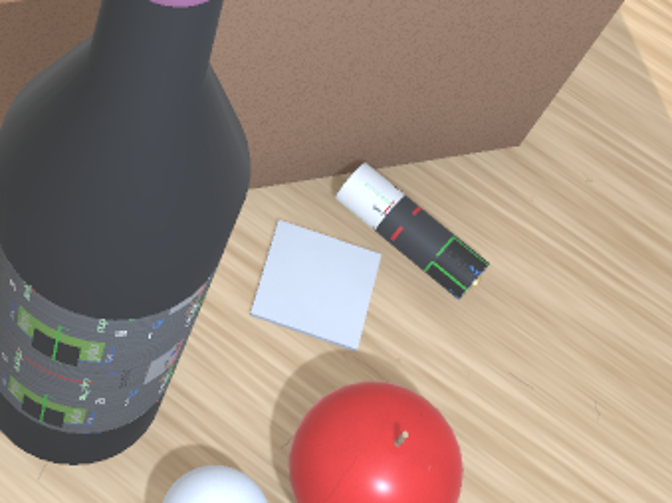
How far does the tile near (316, 286) lie from the point of view of this shot?
A: 0.623 metres
B: 0.371 metres
A: 0.623 metres
the depth at the spot at pixel (514, 6)?
A: 0.380 metres
B: 0.258 metres
C: 0.175 metres
D: 0.559 metres
D: 0.559 metres
What distance is the spot at pixel (252, 175) from the camera at?
A: 0.943 metres
B: 0.626 metres
B: 0.626 metres
Give me the depth of the spot at pixel (0, 298).
A: 0.463 metres
B: 0.291 metres
A: 0.463 metres
How far is the tile near (316, 286) away from the spot at pixel (514, 6)?
A: 0.060 metres
B: 0.094 metres
C: 0.148 metres
C: 0.148 metres
the camera and the spot at pixel (127, 363) more than 0.87 metres apart?
A: Yes
B: No
B: No
Tell me how far into the scene the spot at pixel (236, 256) sits, measured from the camera.
A: 0.314 metres
B: 0.159 metres
C: 0.623 metres
D: 0.080 metres
C: 0.623 metres
